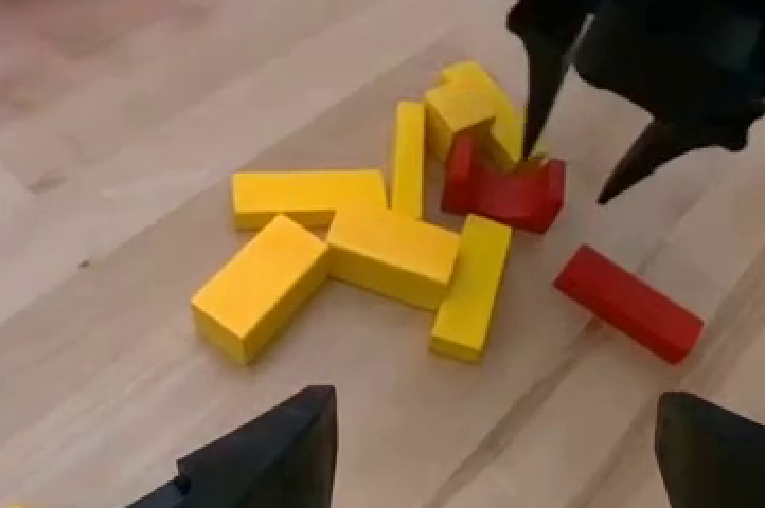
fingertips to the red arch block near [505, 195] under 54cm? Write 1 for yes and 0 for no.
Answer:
1
